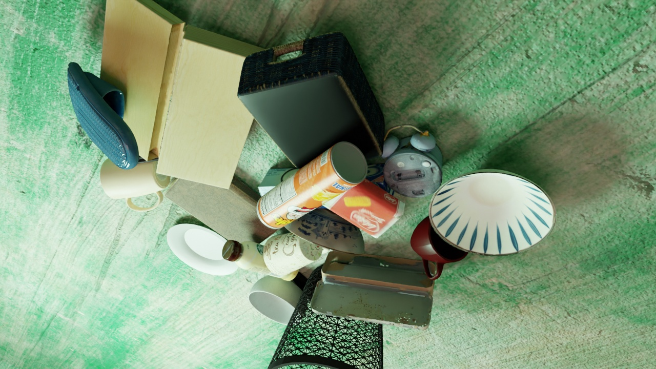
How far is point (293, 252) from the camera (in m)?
0.880
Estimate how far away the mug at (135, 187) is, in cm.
89.1
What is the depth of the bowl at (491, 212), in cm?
71.6
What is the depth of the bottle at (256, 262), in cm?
94.3
